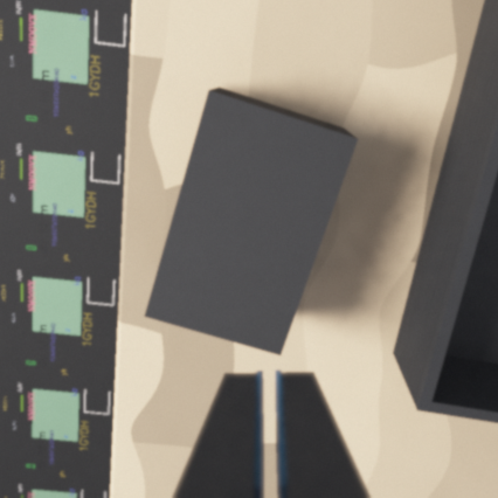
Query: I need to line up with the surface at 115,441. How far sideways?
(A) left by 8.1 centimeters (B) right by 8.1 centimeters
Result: A
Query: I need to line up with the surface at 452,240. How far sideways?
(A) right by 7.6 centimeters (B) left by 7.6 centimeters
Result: A
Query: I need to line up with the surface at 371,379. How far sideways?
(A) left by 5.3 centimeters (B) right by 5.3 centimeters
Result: B
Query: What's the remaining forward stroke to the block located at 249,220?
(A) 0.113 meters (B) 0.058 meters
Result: A
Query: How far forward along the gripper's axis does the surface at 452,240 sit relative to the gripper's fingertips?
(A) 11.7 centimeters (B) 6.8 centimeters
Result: A
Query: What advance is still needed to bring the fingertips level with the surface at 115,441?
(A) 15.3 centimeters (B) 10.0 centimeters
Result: A
